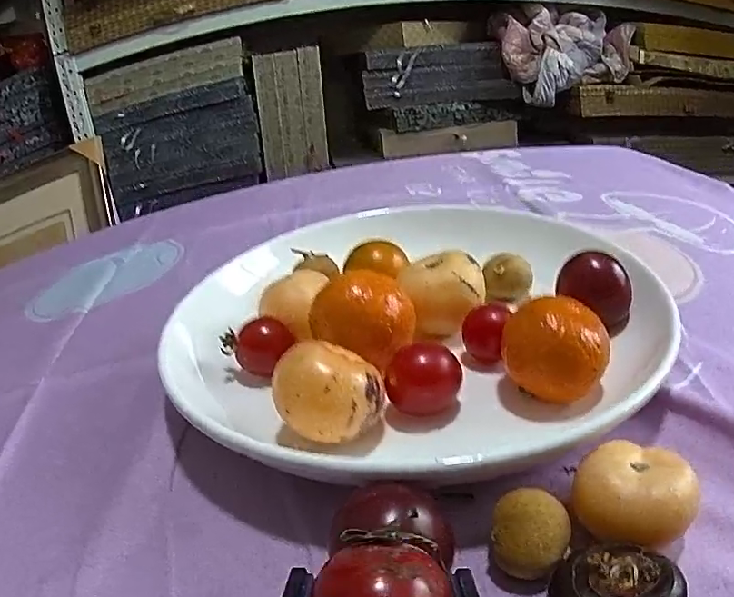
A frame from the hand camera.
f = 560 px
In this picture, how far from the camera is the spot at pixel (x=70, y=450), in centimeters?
About 26.0 cm from the camera.
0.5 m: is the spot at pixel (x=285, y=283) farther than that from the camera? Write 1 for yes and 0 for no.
0
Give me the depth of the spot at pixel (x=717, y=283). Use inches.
The spot at pixel (x=717, y=283) sits about 13.5 in away.
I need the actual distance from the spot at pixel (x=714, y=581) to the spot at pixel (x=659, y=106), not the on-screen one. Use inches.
My estimate is 56.3 in.
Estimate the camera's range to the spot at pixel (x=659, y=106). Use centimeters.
Depth: 126.9 cm.
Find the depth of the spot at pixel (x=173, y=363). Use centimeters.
Estimated at 25.2 cm.
